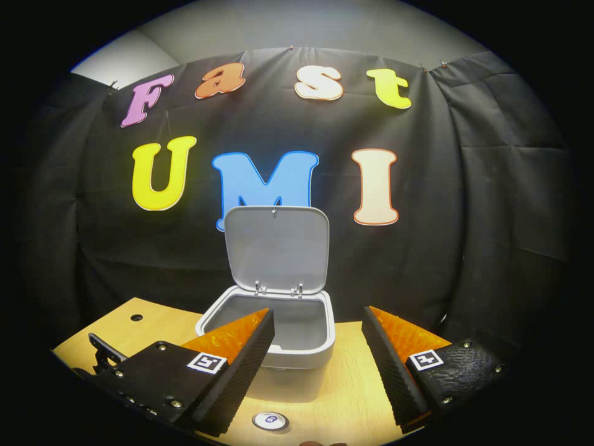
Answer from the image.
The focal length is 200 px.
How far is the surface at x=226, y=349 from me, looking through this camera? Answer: 0.081 m
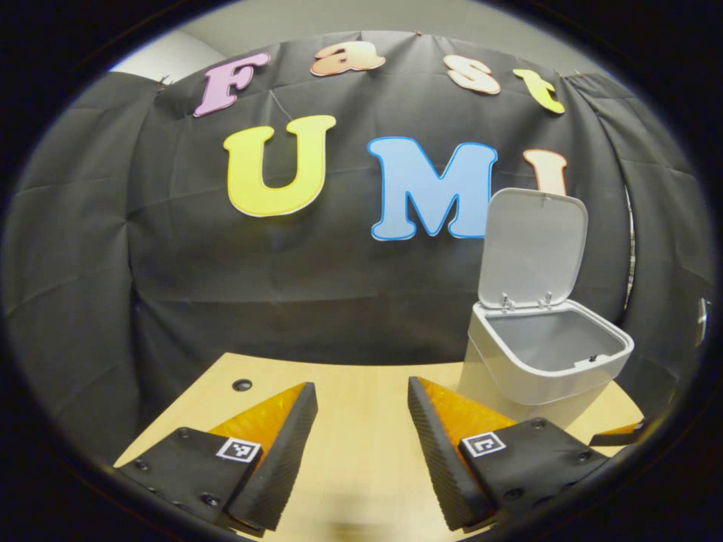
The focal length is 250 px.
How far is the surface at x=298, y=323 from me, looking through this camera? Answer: 0.682 m
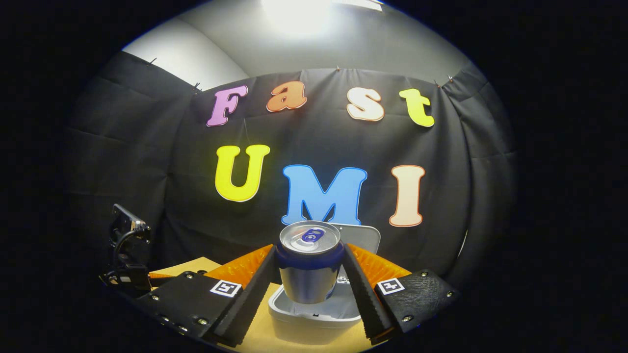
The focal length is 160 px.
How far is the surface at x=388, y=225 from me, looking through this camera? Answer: 0.567 m
